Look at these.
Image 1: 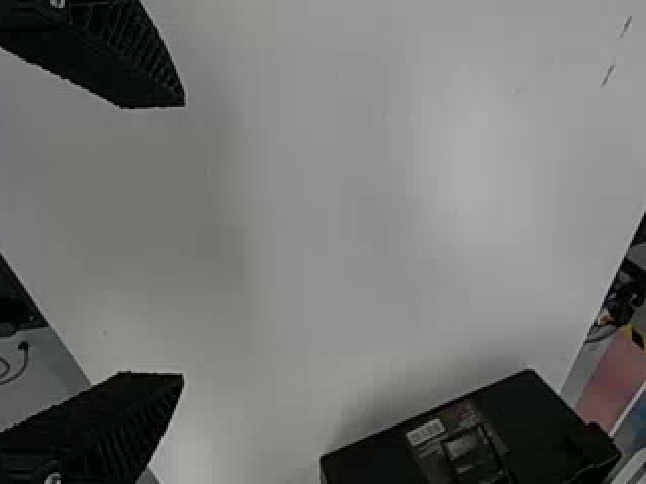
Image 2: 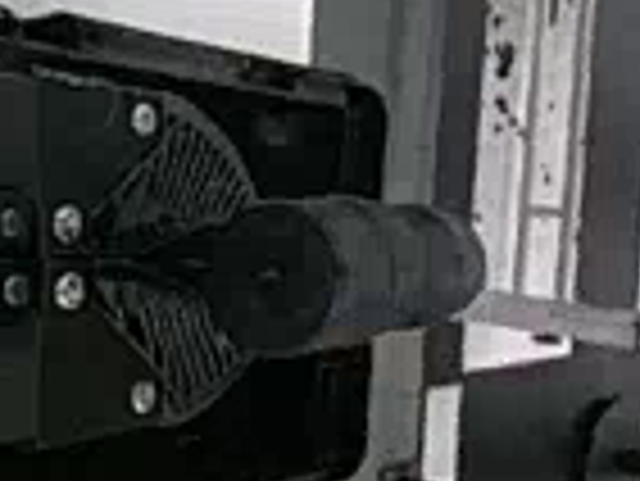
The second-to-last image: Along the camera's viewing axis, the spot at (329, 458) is 53.3 cm out.
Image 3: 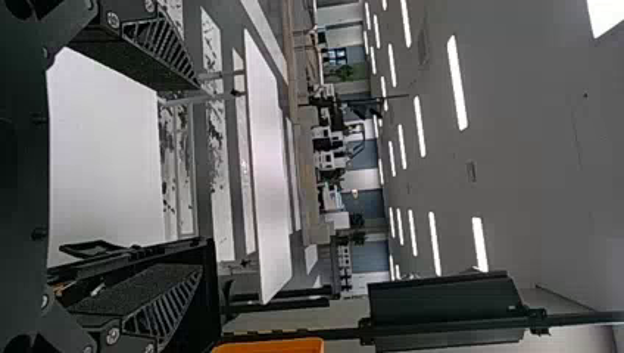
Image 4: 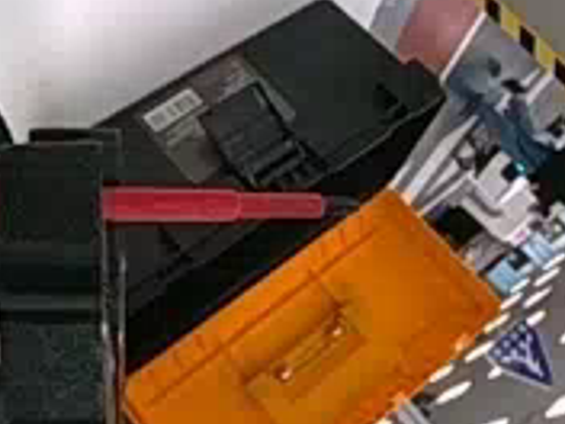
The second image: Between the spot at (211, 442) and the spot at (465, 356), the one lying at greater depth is the spot at (465, 356).
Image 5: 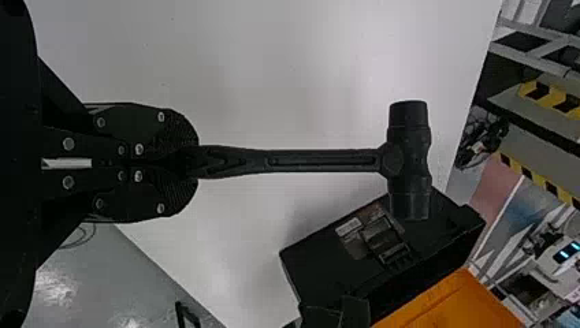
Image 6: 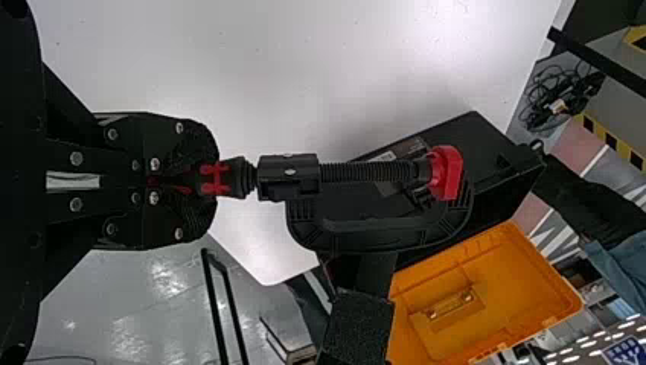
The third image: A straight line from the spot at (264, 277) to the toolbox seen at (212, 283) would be 81.0 cm long.
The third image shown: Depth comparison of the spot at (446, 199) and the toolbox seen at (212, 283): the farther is the spot at (446, 199).
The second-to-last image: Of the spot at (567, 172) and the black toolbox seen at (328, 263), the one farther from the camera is the spot at (567, 172).
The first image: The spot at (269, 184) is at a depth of 29.9 cm.
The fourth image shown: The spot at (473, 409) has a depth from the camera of 660.6 cm.
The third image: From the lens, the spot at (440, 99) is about 513.0 cm away.
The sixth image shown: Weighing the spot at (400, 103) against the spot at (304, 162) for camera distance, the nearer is the spot at (304, 162).
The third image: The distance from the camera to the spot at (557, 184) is 245.2 cm.
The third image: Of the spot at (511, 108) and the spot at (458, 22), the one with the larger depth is the spot at (458, 22).
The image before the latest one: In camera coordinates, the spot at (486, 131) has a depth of 228.0 cm.
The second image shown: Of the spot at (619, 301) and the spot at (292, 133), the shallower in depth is the spot at (292, 133).
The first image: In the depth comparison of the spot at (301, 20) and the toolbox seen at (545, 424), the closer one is the spot at (301, 20).
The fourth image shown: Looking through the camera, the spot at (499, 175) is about 874.5 cm away.
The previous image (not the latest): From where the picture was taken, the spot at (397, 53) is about 38.9 cm away.
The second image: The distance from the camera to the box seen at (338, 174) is 45.0 cm.
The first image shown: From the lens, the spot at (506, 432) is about 53.4 cm away.
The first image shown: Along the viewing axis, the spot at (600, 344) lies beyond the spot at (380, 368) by 213.4 cm.
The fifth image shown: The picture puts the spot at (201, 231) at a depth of 42.2 cm.
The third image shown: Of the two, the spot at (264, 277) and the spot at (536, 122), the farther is the spot at (536, 122).
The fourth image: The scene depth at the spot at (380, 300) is 74.4 cm.
